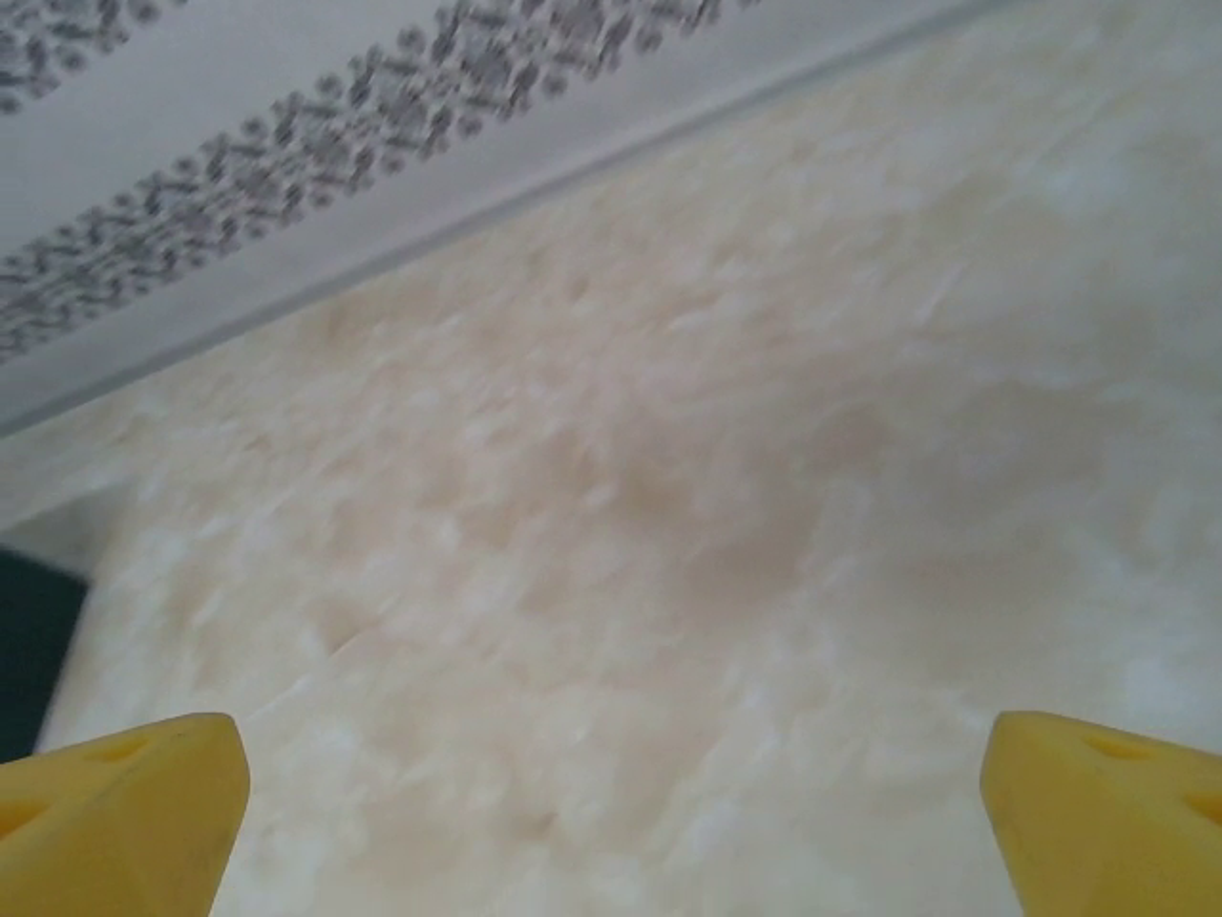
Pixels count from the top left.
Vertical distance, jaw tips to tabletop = 6.5 in
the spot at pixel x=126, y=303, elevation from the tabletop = 1.5 in
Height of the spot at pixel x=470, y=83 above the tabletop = 2.6 in
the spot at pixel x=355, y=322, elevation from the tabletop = 0.0 in
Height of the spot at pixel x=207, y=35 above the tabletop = 5.9 in
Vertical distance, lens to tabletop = 9.9 in
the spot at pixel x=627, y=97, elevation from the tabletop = 0.7 in
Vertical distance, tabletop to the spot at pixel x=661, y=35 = 1.6 in
